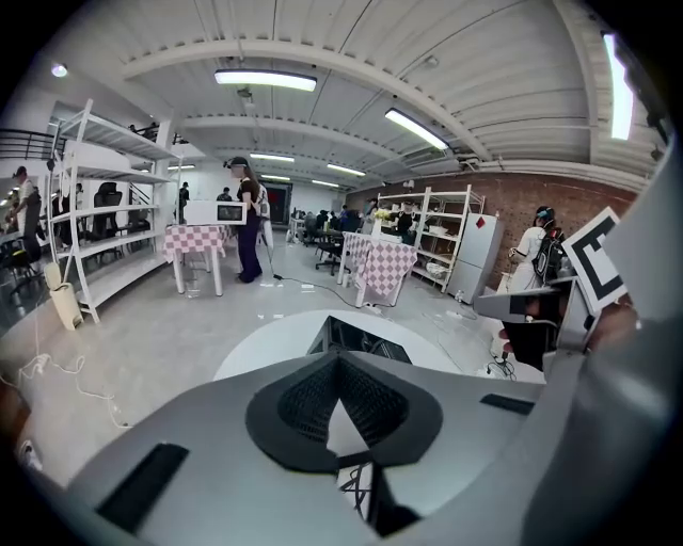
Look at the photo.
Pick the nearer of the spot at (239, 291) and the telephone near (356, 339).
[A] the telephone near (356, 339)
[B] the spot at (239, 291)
A

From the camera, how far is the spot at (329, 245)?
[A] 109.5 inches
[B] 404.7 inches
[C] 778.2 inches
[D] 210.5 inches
A

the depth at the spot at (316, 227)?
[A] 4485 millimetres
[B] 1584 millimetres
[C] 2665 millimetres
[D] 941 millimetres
A

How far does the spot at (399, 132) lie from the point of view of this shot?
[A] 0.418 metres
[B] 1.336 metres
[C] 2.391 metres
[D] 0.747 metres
C

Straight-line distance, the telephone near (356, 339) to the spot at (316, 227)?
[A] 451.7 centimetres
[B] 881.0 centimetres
A

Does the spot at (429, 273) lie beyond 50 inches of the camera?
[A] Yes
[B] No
A

